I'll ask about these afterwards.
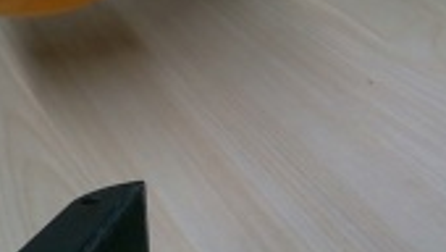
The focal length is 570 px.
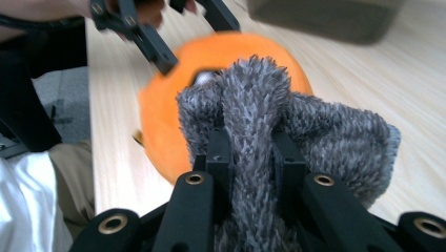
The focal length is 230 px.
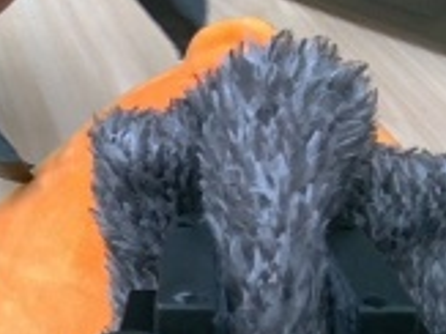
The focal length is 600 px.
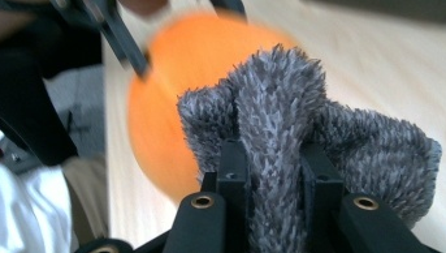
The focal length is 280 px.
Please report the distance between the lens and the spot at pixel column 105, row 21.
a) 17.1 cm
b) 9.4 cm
a
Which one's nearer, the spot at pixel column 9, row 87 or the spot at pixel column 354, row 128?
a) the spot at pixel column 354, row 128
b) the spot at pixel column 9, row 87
a
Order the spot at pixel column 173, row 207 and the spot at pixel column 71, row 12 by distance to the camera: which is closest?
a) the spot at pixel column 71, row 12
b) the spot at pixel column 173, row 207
a
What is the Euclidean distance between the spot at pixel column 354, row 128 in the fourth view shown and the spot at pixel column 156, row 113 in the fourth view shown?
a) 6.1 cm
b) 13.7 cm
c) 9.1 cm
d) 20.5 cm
c
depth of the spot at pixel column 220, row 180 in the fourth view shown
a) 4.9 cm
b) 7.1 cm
b
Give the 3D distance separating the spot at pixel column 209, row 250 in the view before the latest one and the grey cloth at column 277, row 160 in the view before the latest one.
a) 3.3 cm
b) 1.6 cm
b
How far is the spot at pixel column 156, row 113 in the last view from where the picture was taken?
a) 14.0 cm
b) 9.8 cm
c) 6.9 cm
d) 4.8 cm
a
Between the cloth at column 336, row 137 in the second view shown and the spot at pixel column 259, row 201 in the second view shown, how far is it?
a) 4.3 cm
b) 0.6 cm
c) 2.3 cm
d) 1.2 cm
a
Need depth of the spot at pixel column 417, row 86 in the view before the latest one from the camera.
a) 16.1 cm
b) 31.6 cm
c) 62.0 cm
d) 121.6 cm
b
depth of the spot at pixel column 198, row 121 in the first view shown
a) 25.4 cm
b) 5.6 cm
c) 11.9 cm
a
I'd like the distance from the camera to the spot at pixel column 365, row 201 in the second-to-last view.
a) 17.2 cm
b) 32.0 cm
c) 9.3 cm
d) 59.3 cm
c
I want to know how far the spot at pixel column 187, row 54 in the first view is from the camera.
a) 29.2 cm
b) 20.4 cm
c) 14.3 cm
a
